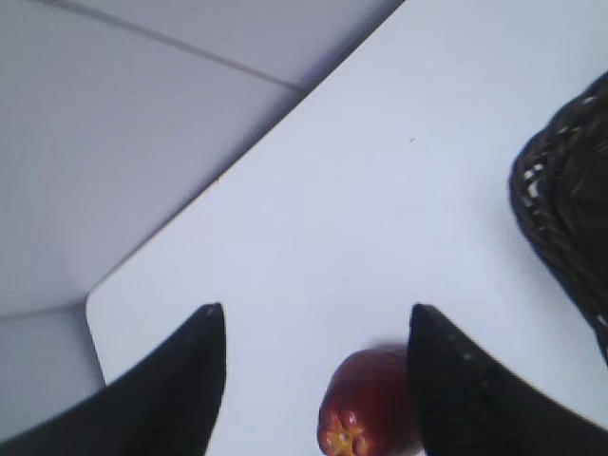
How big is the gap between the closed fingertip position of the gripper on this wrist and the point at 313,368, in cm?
25.8

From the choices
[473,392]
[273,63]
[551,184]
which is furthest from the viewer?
[273,63]

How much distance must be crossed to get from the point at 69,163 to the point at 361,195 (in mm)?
217

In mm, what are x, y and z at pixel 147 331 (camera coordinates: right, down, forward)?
(-149, 113, 448)

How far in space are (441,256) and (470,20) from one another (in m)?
0.156

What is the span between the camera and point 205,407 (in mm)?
104

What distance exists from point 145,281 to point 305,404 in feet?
0.633

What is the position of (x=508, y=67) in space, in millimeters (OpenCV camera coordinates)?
(128, -91, 296)

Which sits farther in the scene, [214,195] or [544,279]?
[214,195]

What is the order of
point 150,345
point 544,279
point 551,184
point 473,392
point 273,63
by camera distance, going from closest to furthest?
point 473,392, point 551,184, point 544,279, point 273,63, point 150,345

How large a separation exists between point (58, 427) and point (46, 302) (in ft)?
1.613

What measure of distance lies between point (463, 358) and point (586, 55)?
10.21 inches

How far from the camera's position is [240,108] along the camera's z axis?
0.388 metres

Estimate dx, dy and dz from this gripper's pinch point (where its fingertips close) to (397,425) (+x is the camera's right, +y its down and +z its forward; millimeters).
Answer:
(49, 83, 143)

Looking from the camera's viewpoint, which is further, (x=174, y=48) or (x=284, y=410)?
(x=284, y=410)

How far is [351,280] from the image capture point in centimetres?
34.6

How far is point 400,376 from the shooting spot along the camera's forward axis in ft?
0.905

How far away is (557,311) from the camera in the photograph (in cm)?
28.5

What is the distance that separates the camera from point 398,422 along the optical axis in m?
0.263

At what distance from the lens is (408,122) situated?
0.326 meters

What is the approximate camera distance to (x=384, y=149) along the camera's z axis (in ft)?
1.097

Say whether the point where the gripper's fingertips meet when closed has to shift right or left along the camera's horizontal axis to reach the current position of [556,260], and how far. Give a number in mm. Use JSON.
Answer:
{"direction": "right", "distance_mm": 92}

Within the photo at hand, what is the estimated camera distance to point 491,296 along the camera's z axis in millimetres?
302

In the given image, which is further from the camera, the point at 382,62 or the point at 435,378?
the point at 382,62

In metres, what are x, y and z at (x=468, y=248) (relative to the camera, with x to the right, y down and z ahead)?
(0.108, 0.024, 0.308)

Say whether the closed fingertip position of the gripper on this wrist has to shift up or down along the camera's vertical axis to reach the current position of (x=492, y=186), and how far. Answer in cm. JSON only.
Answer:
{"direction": "up", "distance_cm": 5.2}

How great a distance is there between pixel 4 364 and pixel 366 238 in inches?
14.25
